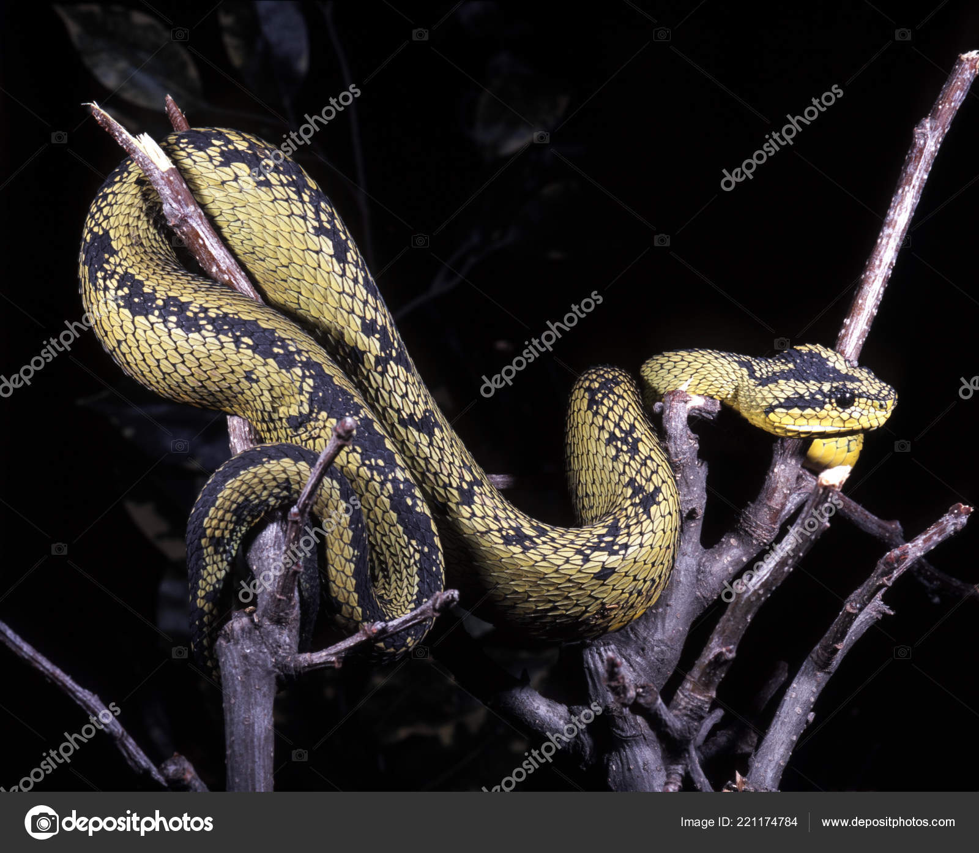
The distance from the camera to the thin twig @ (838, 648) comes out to 9.0 inches.
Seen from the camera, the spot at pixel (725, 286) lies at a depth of 12.9 inches.
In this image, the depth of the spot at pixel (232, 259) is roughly 9.9 inches.
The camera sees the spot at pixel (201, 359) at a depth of 9.2 inches.
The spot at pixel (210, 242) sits 9.7 inches from the camera.
